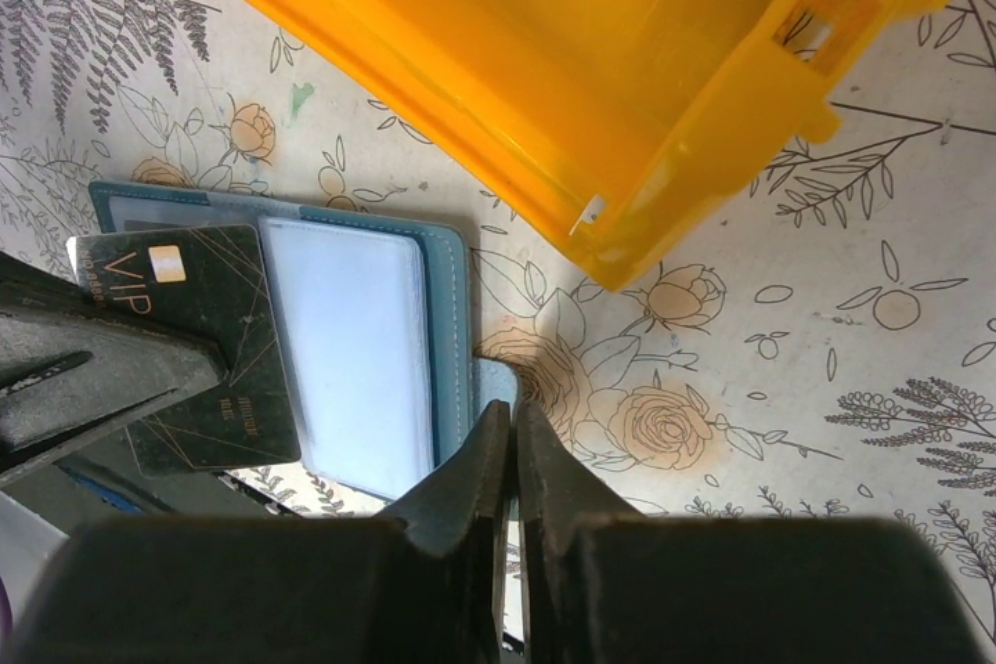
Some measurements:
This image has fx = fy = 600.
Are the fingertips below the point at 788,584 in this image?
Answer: no
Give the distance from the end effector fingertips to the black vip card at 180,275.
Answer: 0.12 m
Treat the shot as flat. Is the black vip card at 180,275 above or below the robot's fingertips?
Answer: above
